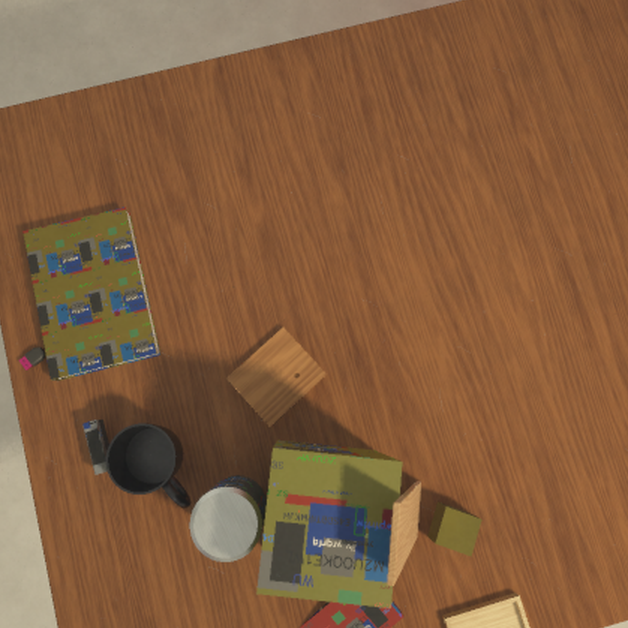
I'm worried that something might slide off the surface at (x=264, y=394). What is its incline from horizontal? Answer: Around 0 degrees
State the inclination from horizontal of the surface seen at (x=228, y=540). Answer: Around 0 degrees
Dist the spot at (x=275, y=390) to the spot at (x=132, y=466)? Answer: Around 177 millimetres
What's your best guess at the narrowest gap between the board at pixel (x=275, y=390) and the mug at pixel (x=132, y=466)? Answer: Around 82 millimetres
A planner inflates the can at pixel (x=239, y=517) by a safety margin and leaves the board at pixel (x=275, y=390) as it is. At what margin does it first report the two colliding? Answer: Around 59 millimetres
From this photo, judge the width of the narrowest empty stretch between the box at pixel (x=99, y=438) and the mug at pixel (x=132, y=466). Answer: Around 10 millimetres
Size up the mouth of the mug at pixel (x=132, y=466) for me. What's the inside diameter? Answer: Around 66 millimetres
